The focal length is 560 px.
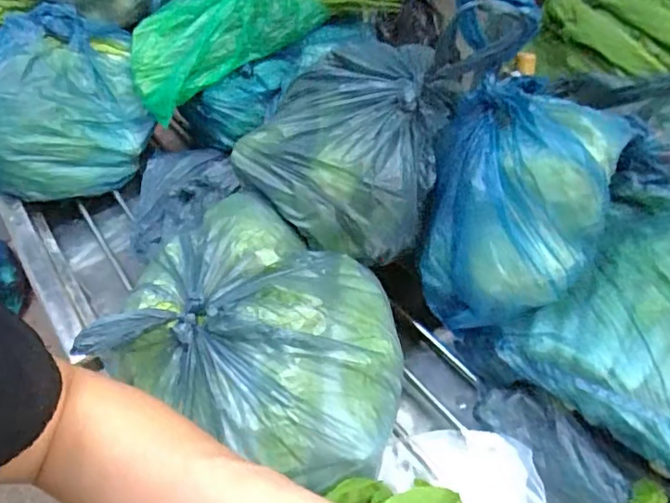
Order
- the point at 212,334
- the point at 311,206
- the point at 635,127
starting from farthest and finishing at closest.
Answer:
the point at 635,127 → the point at 311,206 → the point at 212,334

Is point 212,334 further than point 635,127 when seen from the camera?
No

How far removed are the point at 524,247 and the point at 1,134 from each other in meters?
0.658

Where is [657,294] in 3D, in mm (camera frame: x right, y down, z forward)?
(271, 34, 532)

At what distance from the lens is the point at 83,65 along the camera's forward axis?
77.7 centimetres

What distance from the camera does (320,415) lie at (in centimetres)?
45.9

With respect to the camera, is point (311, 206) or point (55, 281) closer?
point (311, 206)

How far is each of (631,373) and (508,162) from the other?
194 mm

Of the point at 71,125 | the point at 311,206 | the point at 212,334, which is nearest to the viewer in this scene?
the point at 212,334

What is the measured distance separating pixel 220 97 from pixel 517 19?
0.435 metres

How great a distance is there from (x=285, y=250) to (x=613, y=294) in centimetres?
29.1

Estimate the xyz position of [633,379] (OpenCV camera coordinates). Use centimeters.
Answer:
(23.4, 9.9, 50.4)

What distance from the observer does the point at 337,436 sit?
0.462 m

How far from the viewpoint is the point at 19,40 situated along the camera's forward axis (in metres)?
0.709

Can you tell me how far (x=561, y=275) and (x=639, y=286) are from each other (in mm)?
74

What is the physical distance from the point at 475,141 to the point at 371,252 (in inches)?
5.71

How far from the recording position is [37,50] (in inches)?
28.57

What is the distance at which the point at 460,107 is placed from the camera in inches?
21.58

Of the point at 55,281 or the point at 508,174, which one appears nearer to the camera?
the point at 508,174

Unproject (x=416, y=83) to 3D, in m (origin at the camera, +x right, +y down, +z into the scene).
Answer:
(0.076, -0.161, 0.537)

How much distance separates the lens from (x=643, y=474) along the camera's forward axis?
1.786 ft

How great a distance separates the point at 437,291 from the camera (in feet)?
1.893

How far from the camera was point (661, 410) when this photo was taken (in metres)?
0.487
